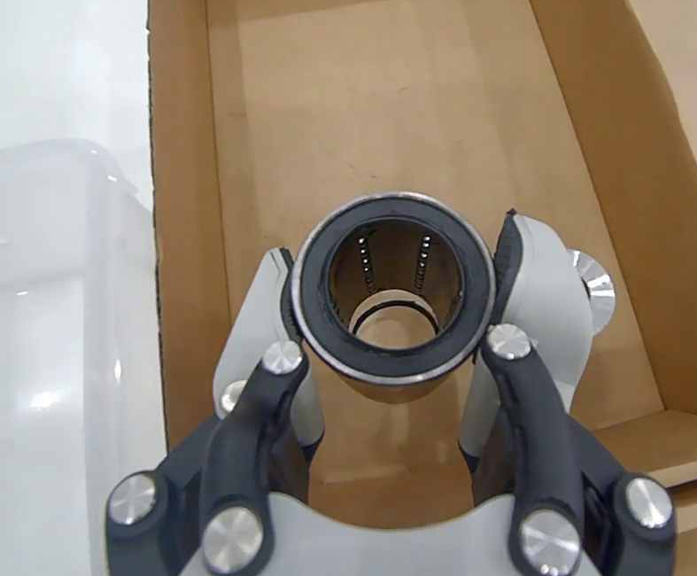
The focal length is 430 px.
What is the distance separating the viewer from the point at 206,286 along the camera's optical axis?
0.634ft

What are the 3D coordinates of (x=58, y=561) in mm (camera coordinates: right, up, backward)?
(-133, -125, -212)

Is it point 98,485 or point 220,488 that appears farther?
point 98,485

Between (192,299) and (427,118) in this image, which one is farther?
(427,118)

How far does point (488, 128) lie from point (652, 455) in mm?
174

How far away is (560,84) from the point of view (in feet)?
0.726

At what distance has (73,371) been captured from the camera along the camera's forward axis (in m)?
0.227

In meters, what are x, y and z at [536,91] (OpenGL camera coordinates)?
(0.106, 0.113, -0.222)

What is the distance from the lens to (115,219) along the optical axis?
0.135 metres

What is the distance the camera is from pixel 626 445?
0.158 metres

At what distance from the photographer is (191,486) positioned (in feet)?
0.268

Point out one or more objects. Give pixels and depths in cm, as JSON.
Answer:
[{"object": "metal sleeve", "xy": [400, 214], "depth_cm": 11.2}]

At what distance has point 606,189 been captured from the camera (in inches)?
7.88

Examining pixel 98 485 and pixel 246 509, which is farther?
pixel 98 485

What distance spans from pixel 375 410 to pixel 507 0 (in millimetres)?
253

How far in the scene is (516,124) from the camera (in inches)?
8.67

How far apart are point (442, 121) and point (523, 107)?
49 mm

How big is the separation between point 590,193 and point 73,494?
29.5cm
